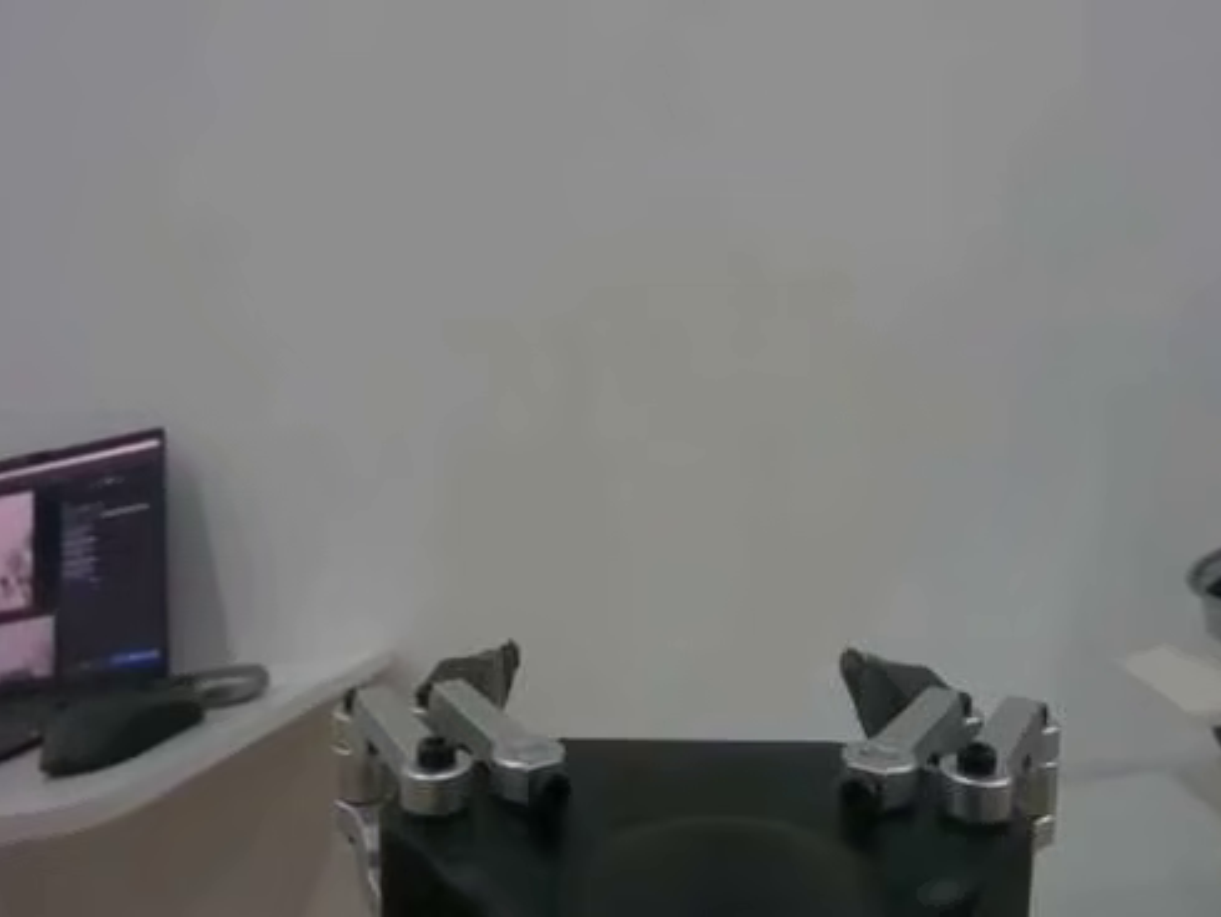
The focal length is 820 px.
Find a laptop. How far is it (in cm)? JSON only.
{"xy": [13, 551], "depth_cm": 79.1}
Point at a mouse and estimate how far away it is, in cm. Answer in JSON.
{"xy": [113, 726], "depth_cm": 52.3}
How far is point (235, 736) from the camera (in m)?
0.559
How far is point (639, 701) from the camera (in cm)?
74.3
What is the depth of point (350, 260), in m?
0.768
